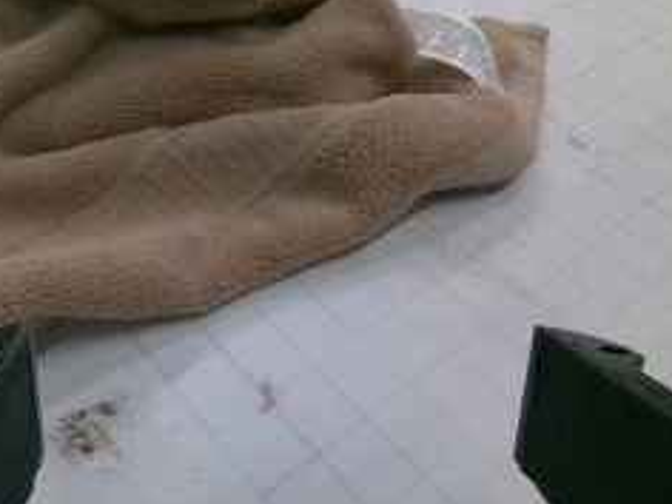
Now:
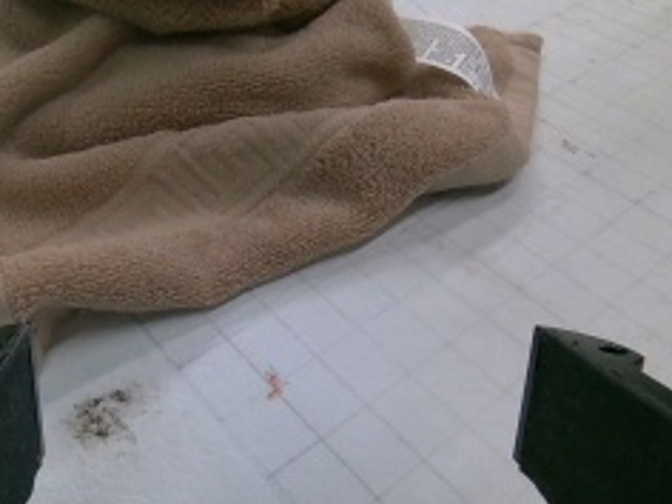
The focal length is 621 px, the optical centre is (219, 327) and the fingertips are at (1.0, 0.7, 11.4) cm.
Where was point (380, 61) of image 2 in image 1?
[380, 54]
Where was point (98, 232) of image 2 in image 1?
[85, 234]
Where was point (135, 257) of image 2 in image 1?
[121, 263]
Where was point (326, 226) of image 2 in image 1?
[323, 228]
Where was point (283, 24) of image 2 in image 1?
[279, 15]
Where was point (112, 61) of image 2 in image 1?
[100, 54]
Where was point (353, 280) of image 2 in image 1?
[351, 285]
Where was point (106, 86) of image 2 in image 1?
[94, 81]
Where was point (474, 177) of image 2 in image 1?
[477, 177]
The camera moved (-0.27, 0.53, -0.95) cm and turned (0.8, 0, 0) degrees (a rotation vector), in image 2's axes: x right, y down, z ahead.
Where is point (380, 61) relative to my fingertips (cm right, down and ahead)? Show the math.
Match in image 1: (380, 54)
Lens distortion: small
Without the rotation = (380, 54) rotated by (-0.8, 0, 0) degrees = (379, 64)
Parallax in y = 64 - 61 = 3 px, too small to triangulate
Estimated depth ≈ 25.1 cm
Right of the camera = (x - centre x) · depth / focal length = (380 - 219) · 25.1 / 621 = 6.5 cm
Down from the camera = (y - centre y) · depth / focal length = (61 - 327) · 25.1 / 621 = -10.8 cm
Offset = (right, down, depth) - fingertips = (6.5, -10.8, 25.1) - (1.0, 0.7, 11.4) = (5.5, -11.5, 13.7) cm
Between the fingers? no
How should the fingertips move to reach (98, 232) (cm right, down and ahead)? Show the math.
Match in image 1: (85, 234)
Lens distortion: small
Without the rotation = (85, 234) rotated by (-0.8, 0, 0) degrees = (85, 243)
Parallax in x = 85 - 98 = -13 px
Pixels from centre = 85 - 219 = -134 px
Depth = (focal length · move right - pixels from centre · move ahead) / parallax = (621 · (-0.27) - (-134) · (-0.95)) / (-13) = (-167.67 - 127.3) / (-13) = -294.97 / (-13) = 22.7 cm
Right of the camera = (x - centre x) · depth / focal length = (98 - 219) · 22.7 / 621 = -4.4 cm
Down from the camera = (y - centre y) · depth / focal length = (232 - 327) · 22.7 / 621 = -3.5 cm
Offset = (right, down, depth) - fingertips = (-4.4, -3.5, 22.7) - (1.0, 0.7, 11.4) = (-5.4, -4.2, 11.3) cm
Between the fingers? no
